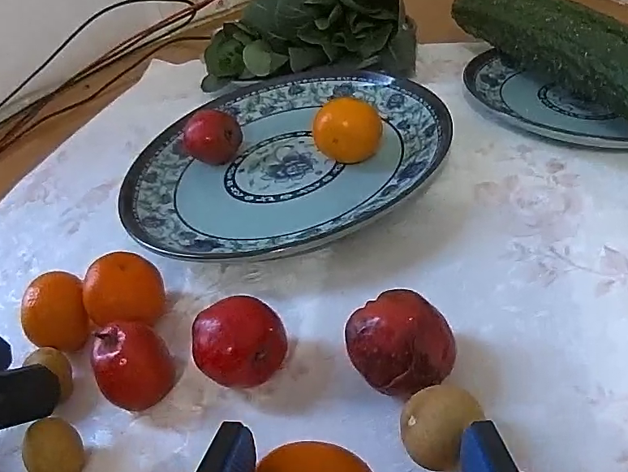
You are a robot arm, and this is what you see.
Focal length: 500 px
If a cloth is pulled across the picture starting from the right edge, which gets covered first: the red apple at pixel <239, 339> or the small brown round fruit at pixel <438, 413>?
the small brown round fruit
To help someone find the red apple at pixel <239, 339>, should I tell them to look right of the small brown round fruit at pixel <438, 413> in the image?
no
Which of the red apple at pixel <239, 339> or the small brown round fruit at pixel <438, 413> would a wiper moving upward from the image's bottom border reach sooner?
the small brown round fruit
